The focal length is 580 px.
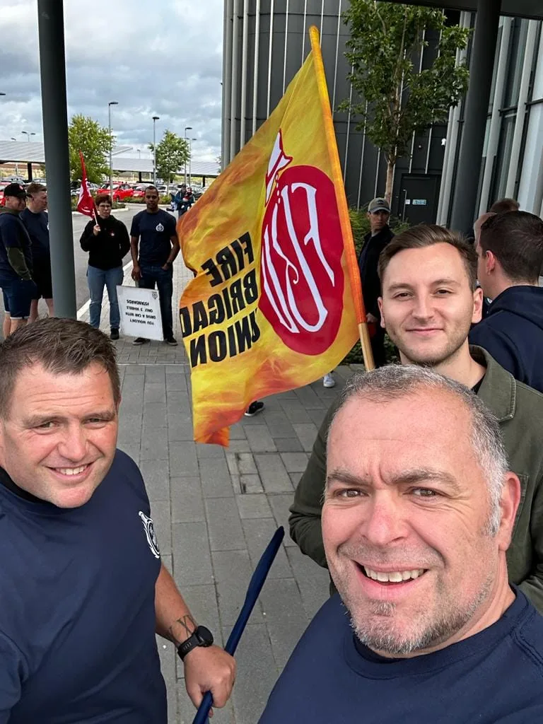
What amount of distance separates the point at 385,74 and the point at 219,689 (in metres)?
14.6

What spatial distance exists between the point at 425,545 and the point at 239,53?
2801 centimetres

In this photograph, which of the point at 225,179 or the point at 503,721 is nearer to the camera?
the point at 503,721

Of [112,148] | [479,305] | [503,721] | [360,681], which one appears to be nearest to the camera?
[503,721]

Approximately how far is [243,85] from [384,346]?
64.3ft

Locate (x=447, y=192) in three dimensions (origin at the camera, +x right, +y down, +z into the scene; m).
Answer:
(5.72, -5.51, 18.83)

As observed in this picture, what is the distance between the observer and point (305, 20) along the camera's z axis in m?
22.9

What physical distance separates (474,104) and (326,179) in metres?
5.28

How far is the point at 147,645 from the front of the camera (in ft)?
5.52

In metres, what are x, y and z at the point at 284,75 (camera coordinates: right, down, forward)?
(0.53, -11.65, 23.48)

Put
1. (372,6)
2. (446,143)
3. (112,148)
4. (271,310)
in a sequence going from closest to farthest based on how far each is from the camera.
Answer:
(271,310) → (372,6) → (446,143) → (112,148)

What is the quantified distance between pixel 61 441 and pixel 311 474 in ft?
2.73

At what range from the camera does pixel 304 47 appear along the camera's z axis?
75.2 feet

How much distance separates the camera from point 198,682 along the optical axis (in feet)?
5.94

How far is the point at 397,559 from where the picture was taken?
104cm

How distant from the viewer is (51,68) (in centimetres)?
476

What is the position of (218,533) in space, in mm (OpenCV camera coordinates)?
(-375, 1221, 4117)

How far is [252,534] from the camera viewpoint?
412 centimetres

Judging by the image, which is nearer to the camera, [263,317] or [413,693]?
[413,693]

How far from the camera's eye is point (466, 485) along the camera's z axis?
1075mm

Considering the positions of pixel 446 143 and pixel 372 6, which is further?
pixel 446 143

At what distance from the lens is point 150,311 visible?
8.42m

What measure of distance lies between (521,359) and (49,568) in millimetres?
1904
